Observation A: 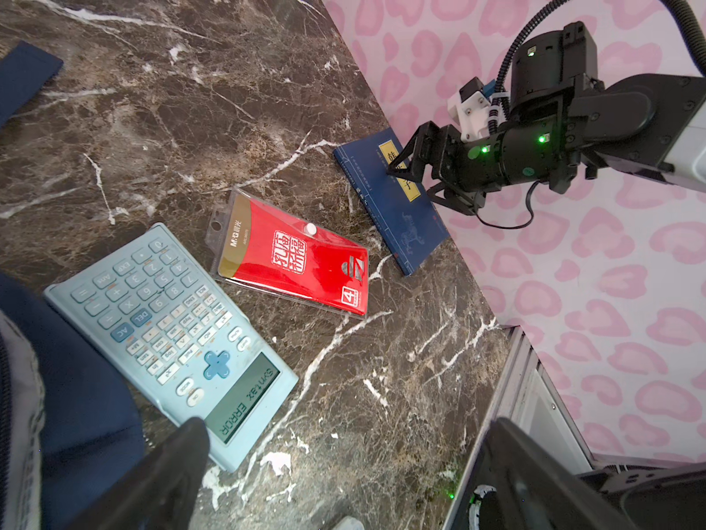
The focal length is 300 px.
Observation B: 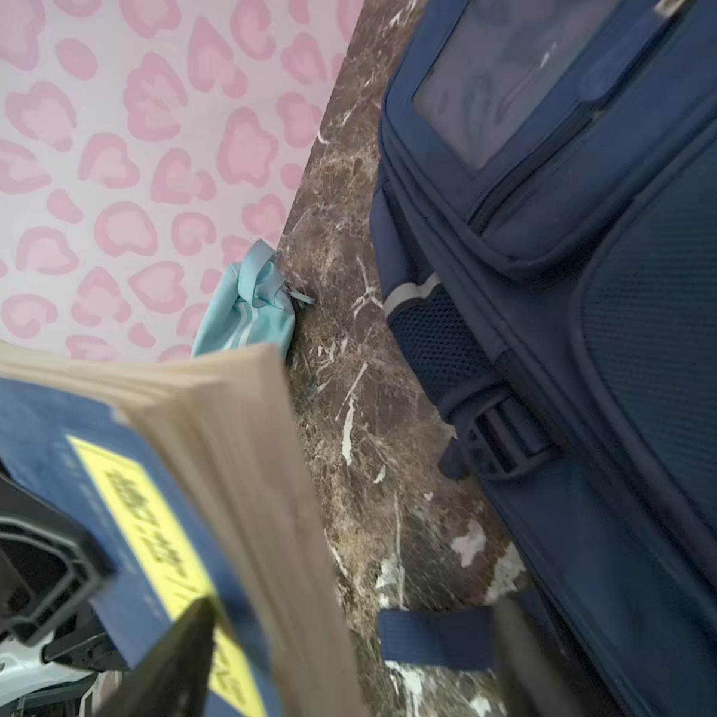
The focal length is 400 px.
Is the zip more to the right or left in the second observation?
right

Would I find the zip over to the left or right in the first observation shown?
left

